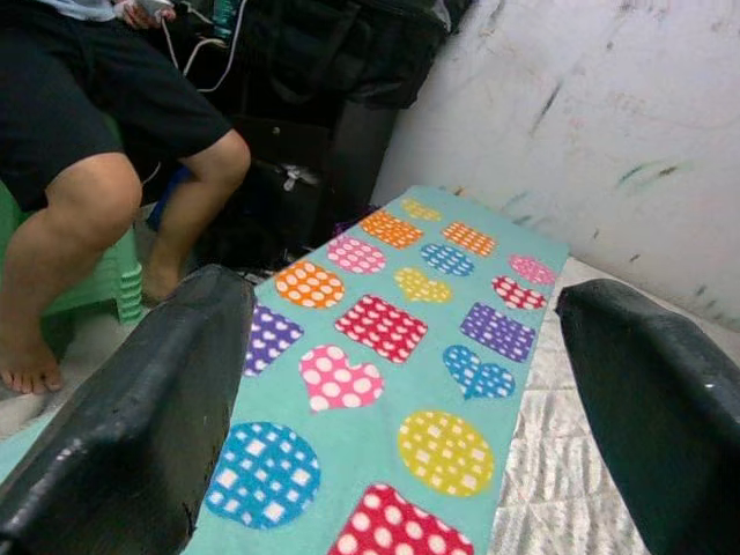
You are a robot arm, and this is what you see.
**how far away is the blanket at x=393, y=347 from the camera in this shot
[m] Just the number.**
0.729

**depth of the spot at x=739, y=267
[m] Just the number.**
1.146

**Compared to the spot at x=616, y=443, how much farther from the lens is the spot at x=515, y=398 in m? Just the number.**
0.635

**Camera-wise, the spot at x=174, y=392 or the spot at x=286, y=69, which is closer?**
spot at x=174, y=392

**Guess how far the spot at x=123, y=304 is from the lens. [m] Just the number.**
1.039

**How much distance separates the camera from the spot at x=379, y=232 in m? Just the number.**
1.035

